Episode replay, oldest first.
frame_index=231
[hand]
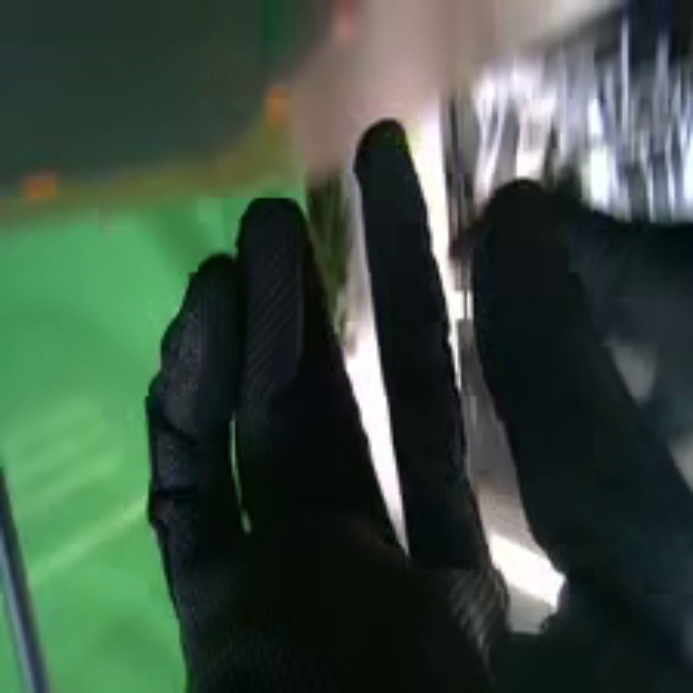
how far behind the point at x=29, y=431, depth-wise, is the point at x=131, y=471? 154 millimetres
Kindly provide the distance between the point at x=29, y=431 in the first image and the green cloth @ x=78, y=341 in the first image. 169 millimetres
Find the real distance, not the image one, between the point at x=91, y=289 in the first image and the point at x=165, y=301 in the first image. 197 millimetres
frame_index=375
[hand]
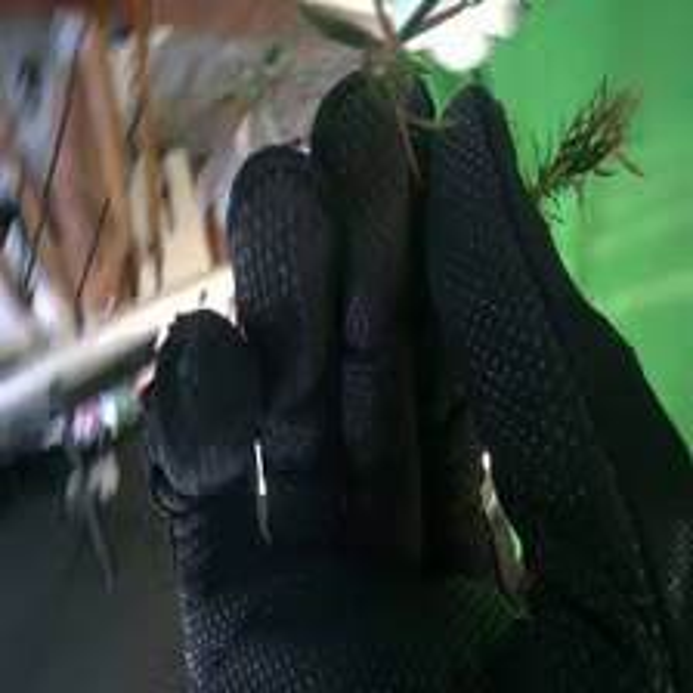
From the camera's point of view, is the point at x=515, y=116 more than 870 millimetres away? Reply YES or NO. YES
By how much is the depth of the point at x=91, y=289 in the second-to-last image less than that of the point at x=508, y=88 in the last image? 153 millimetres
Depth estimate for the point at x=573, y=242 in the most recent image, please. 1117 millimetres
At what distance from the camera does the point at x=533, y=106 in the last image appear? 1117 millimetres
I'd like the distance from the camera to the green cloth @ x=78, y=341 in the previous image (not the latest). 984 millimetres
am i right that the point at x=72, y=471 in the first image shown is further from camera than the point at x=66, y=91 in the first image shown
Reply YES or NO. YES
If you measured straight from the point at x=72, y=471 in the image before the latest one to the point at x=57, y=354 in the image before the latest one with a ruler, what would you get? 190 millimetres
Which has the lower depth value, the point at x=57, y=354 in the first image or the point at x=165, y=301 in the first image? The point at x=57, y=354 in the first image
